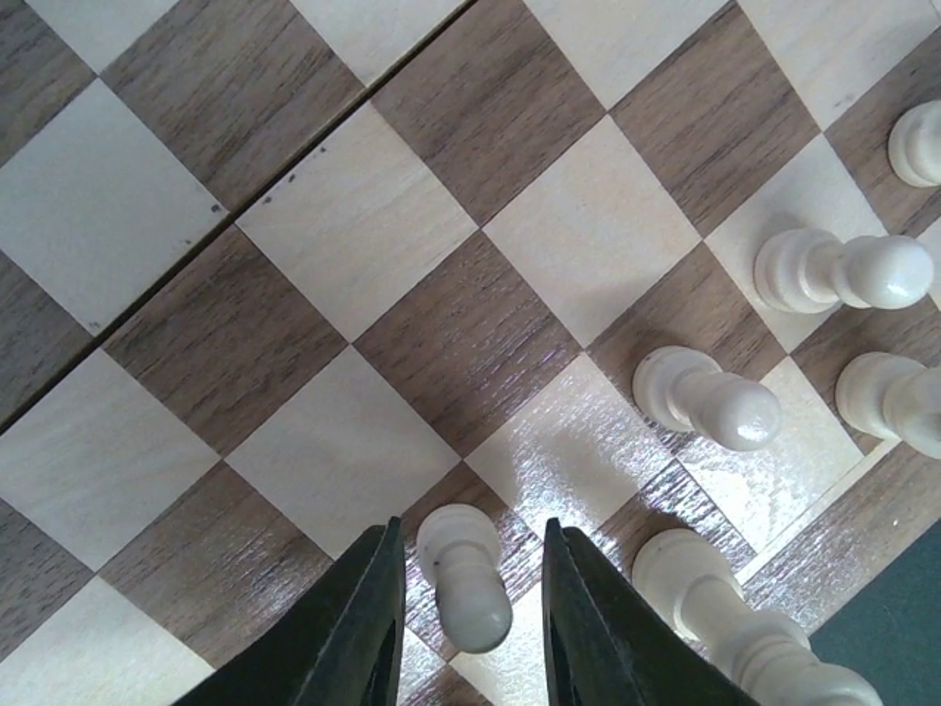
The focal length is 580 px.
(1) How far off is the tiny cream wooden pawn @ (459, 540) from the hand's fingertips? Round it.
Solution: 1 cm.
